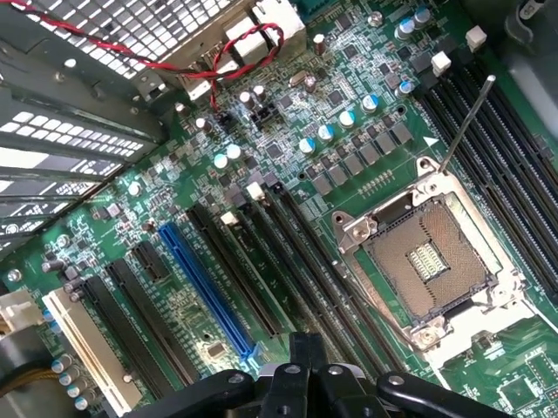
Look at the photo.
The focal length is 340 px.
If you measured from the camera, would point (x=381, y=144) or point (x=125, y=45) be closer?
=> Point (x=125, y=45).
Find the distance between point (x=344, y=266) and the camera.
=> Roughly 20.0 centimeters.
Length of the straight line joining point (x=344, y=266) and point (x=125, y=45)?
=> Roughly 15.6 centimeters.
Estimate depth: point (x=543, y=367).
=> Roughly 19.2 centimeters.
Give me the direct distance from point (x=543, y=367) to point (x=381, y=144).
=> Roughly 15.7 centimeters.
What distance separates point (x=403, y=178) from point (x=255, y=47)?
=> Roughly 10.7 centimeters.
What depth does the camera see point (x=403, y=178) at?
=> Roughly 19.4 centimeters.
